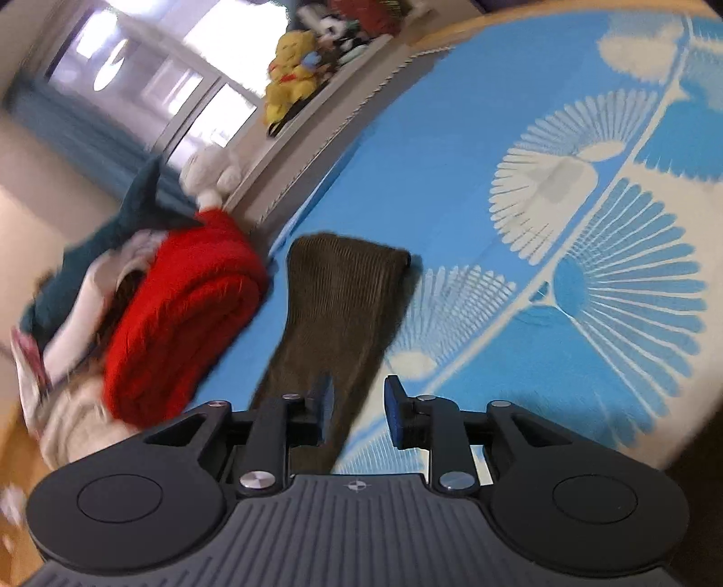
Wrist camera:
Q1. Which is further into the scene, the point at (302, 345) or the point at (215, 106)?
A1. The point at (215, 106) sits farther back.

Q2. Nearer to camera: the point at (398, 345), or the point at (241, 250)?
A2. Looks like the point at (398, 345).

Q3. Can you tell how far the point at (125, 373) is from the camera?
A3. Its depth is about 26.2 in.

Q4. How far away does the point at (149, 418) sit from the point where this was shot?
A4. 30.4 in, roughly.

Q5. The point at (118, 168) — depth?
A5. 52.9 in or so.

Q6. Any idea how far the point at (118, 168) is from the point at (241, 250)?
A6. The distance is about 50.2 in.

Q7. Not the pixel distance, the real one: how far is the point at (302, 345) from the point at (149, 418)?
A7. Roughly 24.9 in.

